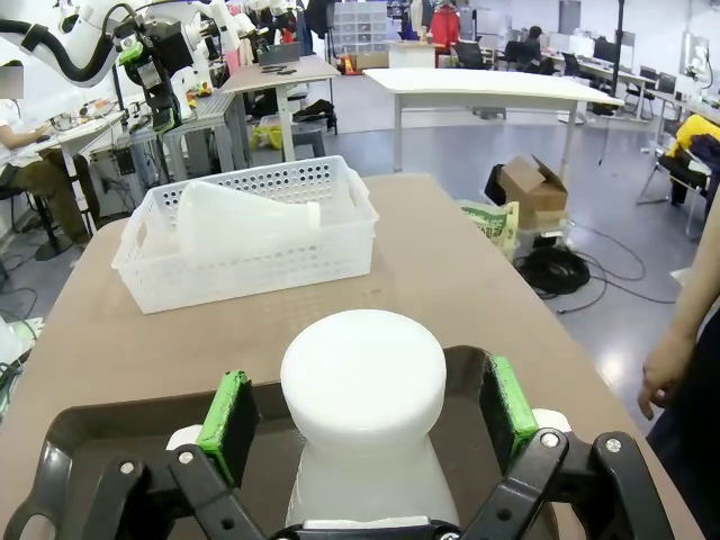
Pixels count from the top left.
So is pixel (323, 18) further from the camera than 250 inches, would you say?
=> no
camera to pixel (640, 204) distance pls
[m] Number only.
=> 2.45
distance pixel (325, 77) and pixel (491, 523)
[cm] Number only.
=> 199
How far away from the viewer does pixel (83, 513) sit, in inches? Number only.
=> 9
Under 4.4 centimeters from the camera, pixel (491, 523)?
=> no
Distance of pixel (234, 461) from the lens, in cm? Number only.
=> 12
